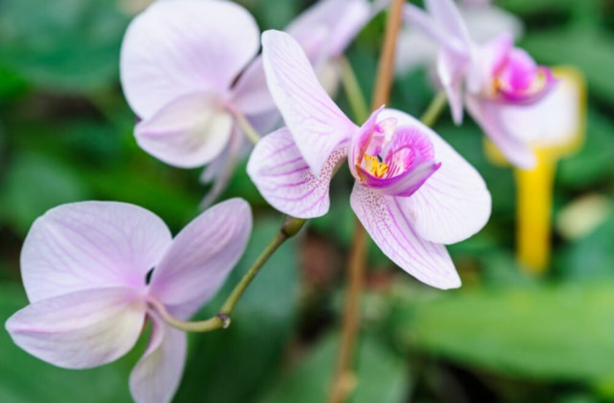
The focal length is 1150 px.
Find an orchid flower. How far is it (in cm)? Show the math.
Pixel: (378, 161)
Endpoints: (264, 66), (466, 237)
Apparent size = √((466 − 264)² + (237 − 66)²) = 265 px
True size ≈ 7.7 cm
Distance from the camera = focal length × true size ÷ apparent size = 1150 × 7.7 ÷ 265 = 33.4 cm
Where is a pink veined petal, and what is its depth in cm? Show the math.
Pixel: (91, 248)
Endpoints: (21, 264), (168, 231)
Apparent size = √((168 − 21)² + (264 − 231)²) = 151 px
True size ≈ 4.4 cm
Distance from the camera = focal length × true size ÷ apparent size = 1150 × 4.4 ÷ 151 = 33.5 cm
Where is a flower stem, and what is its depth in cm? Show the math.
Pixel: (239, 288)
Endpoints: (181, 330), (305, 220)
Apparent size = √((305 − 181)² + (330 − 220)²) = 166 px
True size ≈ 4.9 cm
Distance from the camera = focal length × true size ÷ apparent size = 1150 × 4.9 ÷ 166 = 33.9 cm
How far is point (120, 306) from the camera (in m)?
0.349
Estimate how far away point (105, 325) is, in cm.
34.4
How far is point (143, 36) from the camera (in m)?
0.374
